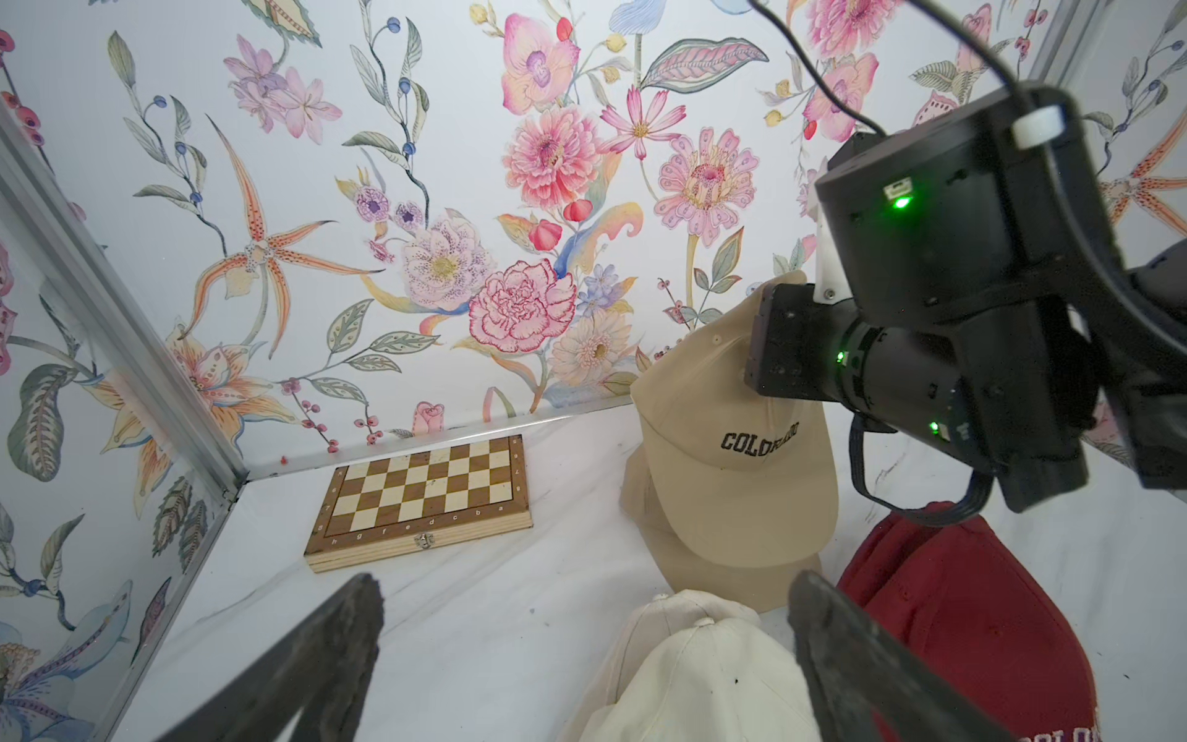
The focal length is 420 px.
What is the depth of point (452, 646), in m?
0.389
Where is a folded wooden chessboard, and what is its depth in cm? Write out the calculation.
Location: (423, 502)
Opposite edges: (315, 522), (526, 477)
Size in the image = √((526 - 315)² + (522 - 477)²) = 216 px
Actual size ≈ 23.7 cm
Depth = focal length × actual size / size in the image = 420 × 23.7 / 216 = 46.1 cm
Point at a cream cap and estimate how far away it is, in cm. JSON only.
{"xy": [700, 680], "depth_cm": 25.4}
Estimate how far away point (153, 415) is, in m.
0.502
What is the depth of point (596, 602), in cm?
41.4
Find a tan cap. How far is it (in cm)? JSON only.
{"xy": [725, 462], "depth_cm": 34.8}
